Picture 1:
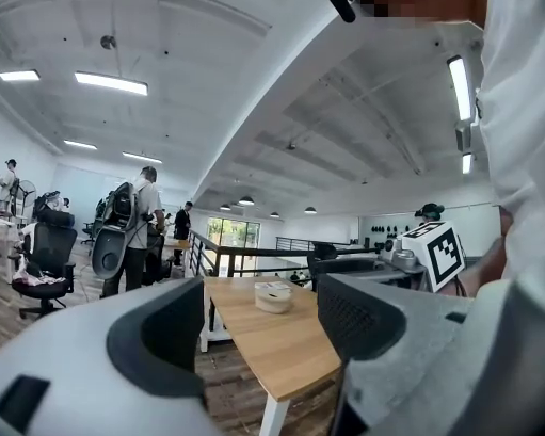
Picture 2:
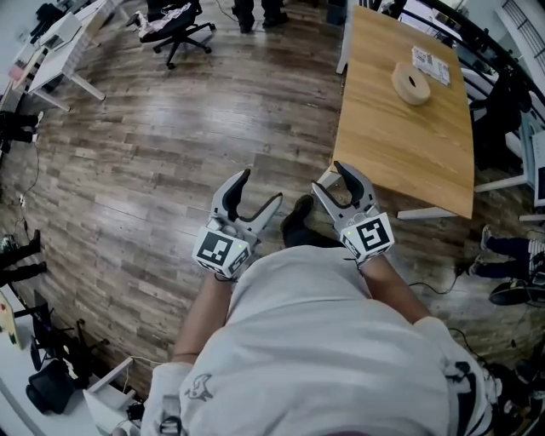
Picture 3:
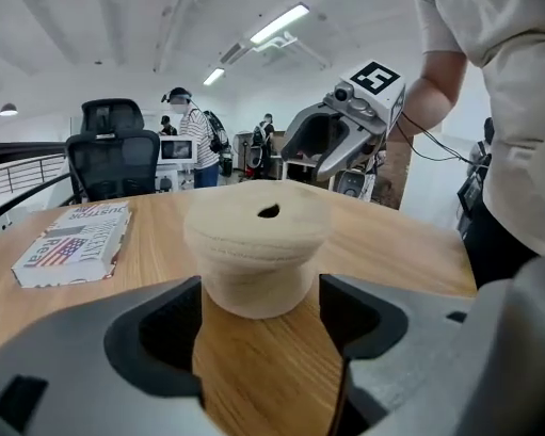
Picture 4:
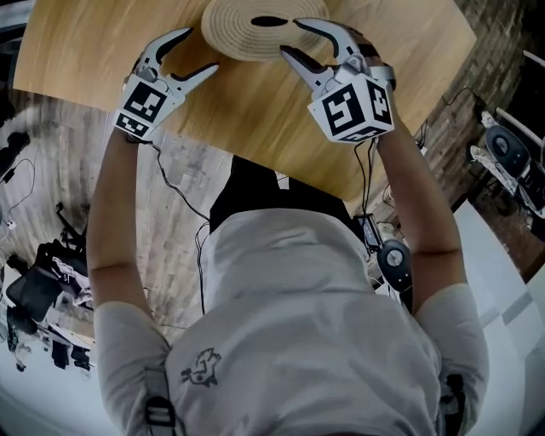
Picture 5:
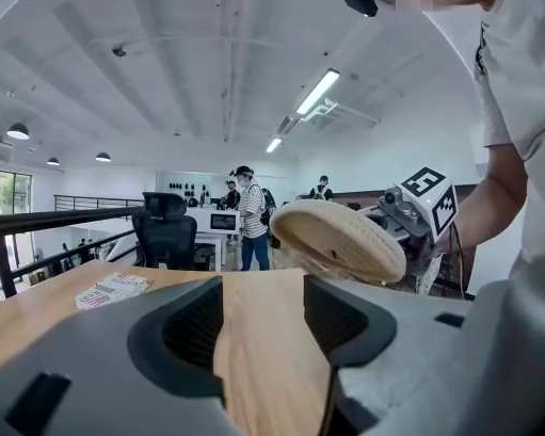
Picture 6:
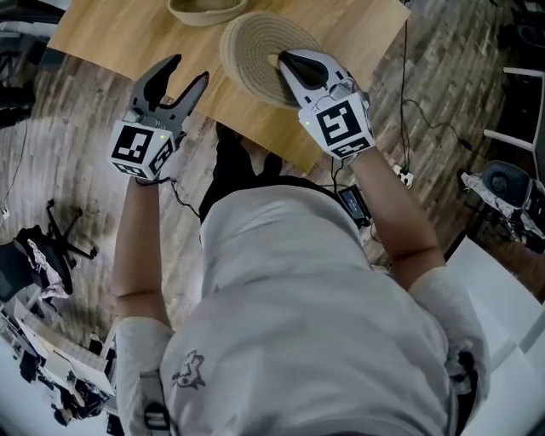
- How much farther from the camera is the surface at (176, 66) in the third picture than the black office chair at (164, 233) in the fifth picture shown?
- 2.0 m
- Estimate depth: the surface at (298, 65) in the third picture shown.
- 2.7 m
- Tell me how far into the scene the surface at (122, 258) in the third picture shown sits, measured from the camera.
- 0.2 m
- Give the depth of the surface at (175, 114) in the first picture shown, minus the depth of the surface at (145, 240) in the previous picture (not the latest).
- 1.9 m
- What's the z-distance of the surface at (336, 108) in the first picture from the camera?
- 2.6 m
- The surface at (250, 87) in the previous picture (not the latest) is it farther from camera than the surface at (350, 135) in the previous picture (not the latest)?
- No
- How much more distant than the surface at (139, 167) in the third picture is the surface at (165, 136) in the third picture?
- 0.4 m
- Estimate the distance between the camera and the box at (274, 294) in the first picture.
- 0.9 m
